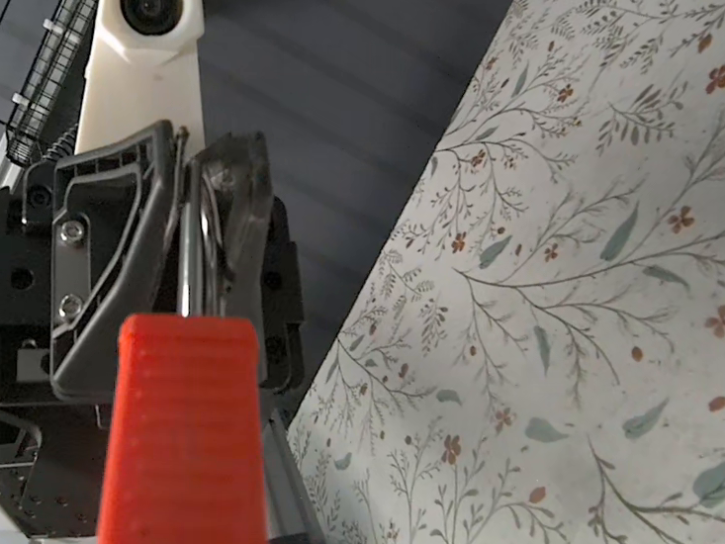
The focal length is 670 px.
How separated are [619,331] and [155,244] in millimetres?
310

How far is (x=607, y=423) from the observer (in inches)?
14.83

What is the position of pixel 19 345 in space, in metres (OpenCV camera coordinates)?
(-0.105, 0.022, 0.187)

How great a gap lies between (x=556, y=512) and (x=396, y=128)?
0.43 metres

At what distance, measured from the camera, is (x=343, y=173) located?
0.72 meters

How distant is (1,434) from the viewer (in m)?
0.29

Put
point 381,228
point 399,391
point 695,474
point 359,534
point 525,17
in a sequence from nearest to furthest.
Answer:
point 695,474 → point 359,534 → point 399,391 → point 525,17 → point 381,228

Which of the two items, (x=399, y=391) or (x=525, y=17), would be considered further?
(x=525, y=17)

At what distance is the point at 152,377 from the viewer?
89mm

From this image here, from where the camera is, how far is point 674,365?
1.180 ft

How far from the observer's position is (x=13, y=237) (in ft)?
0.62

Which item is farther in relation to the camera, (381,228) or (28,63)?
(381,228)

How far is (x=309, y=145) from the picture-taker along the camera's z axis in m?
0.70

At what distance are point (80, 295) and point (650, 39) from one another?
41.8cm

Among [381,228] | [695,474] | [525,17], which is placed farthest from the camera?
[381,228]

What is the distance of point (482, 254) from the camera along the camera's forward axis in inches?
21.02

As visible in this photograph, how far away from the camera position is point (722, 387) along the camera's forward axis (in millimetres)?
336

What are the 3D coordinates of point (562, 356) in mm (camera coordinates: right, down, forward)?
(103, 42, 422)

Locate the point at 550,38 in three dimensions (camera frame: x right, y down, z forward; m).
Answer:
(0.140, -0.177, 0.578)

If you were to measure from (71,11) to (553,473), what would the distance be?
1.725 feet

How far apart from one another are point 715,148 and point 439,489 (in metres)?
0.24

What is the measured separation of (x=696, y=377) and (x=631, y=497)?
57 millimetres

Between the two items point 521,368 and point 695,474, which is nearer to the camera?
point 695,474
